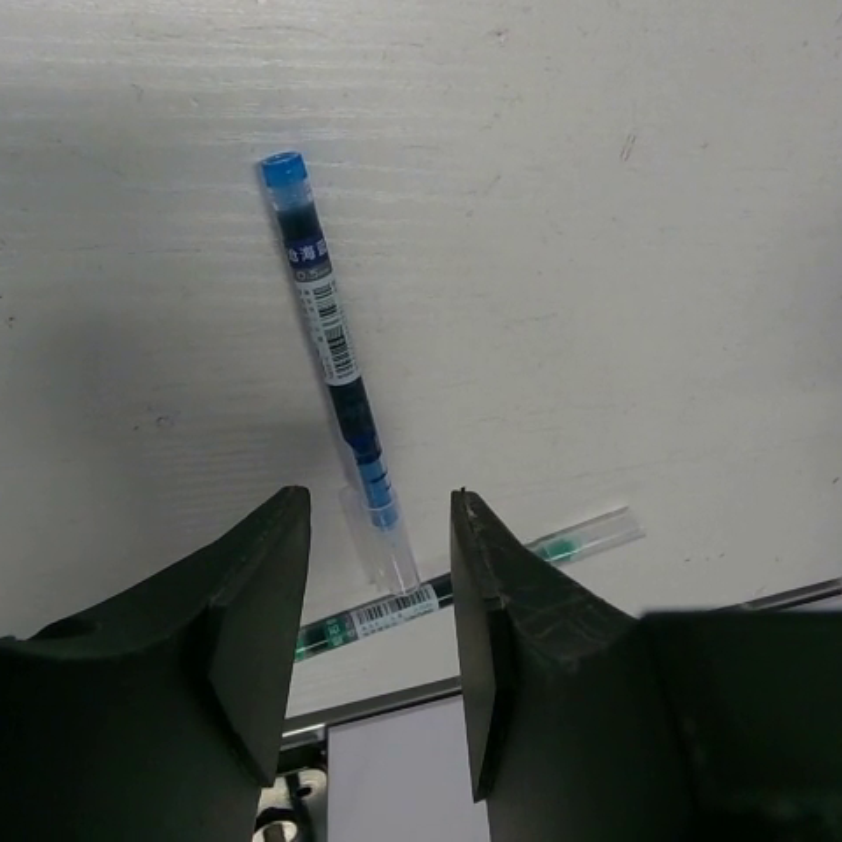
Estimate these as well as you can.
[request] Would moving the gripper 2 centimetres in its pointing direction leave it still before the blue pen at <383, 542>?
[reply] Yes.
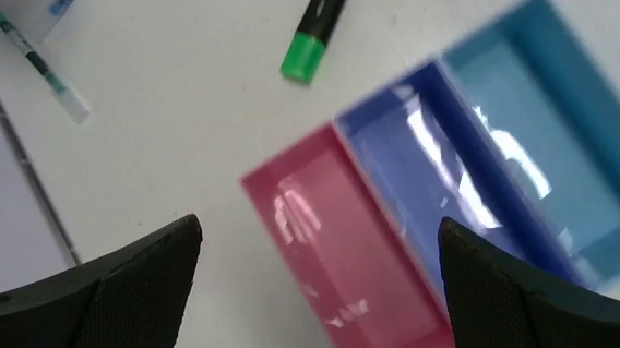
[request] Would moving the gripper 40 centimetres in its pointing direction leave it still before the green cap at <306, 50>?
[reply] No.
